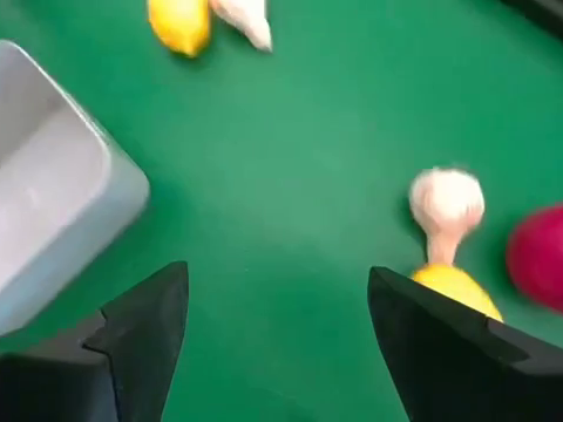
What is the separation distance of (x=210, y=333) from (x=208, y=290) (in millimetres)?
32

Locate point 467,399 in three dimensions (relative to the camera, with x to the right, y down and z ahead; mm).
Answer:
(33, 33, 70)

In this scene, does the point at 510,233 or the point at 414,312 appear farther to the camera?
the point at 510,233

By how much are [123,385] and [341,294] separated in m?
0.230

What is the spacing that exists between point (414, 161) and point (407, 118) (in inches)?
1.29

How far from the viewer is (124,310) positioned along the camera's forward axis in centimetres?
7.1

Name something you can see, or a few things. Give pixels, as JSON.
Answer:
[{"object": "lemon", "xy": [456, 291]}]

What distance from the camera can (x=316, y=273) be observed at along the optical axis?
0.921ft

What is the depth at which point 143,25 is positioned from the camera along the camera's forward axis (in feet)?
1.069

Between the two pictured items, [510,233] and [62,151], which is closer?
[510,233]

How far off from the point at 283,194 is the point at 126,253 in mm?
134

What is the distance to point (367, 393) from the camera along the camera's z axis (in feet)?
0.872

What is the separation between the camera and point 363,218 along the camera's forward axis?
28.4 centimetres

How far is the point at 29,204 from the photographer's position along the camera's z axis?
30.6 centimetres

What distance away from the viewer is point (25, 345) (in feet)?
0.950

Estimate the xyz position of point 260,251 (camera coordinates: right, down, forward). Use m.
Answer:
(-0.016, 0.030, 0.287)

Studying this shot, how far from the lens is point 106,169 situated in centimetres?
21.9
